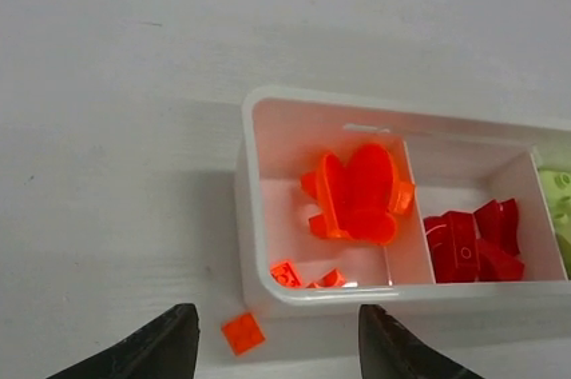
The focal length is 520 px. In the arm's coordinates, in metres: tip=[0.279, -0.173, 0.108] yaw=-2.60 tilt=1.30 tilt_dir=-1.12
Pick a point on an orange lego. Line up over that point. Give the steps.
Orange lego: pixel (244, 334)
Spot straight below the gripper: (218, 376)
Offset right in the image ~ 0.011 m
Offset up in the image ~ 0.020 m
Image right, in the arm's axes = (cos(yaw), sin(yaw)) = (cos(-2.60), sin(-2.60)) = (-0.857, -0.516)
Image up, in the arm's axes = (-sin(yaw), cos(yaw)) = (0.516, -0.857)
Move = offset right * image right + offset up * image up = 0.011 * (-0.857, -0.516) + 0.020 * (0.516, -0.857) = (0.001, -0.023) m
New position = tip + move = (0.279, -0.173) + (0.001, -0.023) = (0.280, -0.196) m
Length of the move = sqrt(0.001**2 + (-0.023)**2) = 0.023 m
Lined up to begin with (within 0.02 m)? 0.023 >= 0.02, so no
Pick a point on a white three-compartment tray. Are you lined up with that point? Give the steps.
White three-compartment tray: pixel (464, 163)
Spot straight below the gripper: (218, 376)
Offset right in the image ~ 0.128 m
Offset up in the image ~ 0.122 m
Image right, in the arm's axes = (cos(yaw), sin(yaw)) = (cos(-2.60), sin(-2.60)) = (-0.857, -0.516)
Image up, in the arm's axes = (-sin(yaw), cos(yaw)) = (0.516, -0.857)
Move = offset right * image right + offset up * image up = 0.128 * (-0.857, -0.516) + 0.122 * (0.516, -0.857) = (-0.047, -0.171) m
New position = tip + move = (0.279, -0.173) + (-0.047, -0.171) = (0.232, -0.344) m
Length of the move = sqrt((-0.047)**2 + (-0.171)**2) = 0.177 m
Lined up (within 0.02 m)? 0.177 >= 0.02, so no
